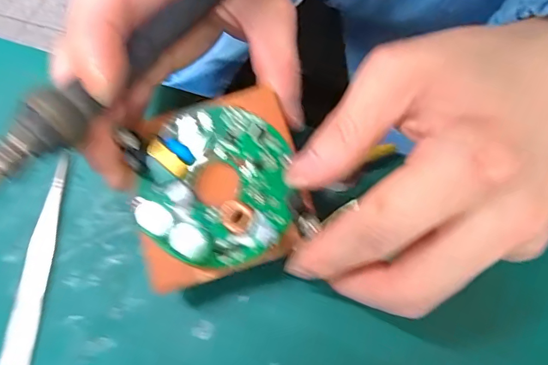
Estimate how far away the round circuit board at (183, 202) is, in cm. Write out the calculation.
Edges: (213, 104), (213, 269)
True size ~ 6.6 cm
Size in the image = 269 - 104 = 165 px
Focal length ~ 430 px
Distance = focal length * true size / size in the image = 430 * 6.6 / 165 = 17.2 cm
